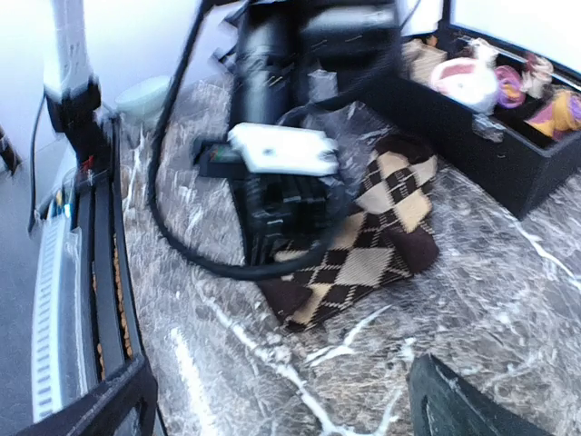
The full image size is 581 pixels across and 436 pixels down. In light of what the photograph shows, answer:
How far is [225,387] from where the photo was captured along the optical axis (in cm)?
18.7

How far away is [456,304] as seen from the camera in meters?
0.198

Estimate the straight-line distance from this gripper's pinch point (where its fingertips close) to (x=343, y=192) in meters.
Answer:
0.076

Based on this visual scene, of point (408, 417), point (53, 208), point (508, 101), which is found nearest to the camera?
point (408, 417)

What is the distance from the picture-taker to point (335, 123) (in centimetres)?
39.8

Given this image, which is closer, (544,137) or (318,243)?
(318,243)

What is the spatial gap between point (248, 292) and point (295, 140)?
0.134 metres

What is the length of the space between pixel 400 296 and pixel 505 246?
111 millimetres

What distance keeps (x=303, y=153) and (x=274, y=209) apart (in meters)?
0.036

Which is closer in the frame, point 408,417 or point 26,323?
point 408,417

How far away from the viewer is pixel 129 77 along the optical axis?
1.939 feet

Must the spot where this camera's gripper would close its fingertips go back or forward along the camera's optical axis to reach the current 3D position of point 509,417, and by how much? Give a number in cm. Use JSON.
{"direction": "back", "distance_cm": 4.4}

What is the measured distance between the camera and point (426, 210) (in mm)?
265

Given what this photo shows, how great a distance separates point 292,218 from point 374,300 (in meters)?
0.124

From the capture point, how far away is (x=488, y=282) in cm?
20.2

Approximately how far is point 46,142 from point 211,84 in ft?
1.415

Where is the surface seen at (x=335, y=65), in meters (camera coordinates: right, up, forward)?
(0.034, 0.097, 0.180)

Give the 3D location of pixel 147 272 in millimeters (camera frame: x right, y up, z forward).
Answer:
(-125, -50, 269)

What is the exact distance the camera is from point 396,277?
0.224 meters

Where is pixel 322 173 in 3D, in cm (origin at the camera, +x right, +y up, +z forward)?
(1.8, 2.0, 13.6)

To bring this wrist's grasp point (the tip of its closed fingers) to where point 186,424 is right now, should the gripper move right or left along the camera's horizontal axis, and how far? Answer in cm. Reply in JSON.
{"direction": "left", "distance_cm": 6.4}

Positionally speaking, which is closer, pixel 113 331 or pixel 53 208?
pixel 113 331

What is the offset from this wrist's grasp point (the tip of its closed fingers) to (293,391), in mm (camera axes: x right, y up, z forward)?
(7, -59, 85)

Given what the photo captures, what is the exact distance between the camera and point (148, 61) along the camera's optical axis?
0.590 meters

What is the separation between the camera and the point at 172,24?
562 millimetres

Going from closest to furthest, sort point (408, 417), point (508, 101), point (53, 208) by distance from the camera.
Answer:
point (408, 417)
point (508, 101)
point (53, 208)

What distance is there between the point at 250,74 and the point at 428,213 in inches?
7.61
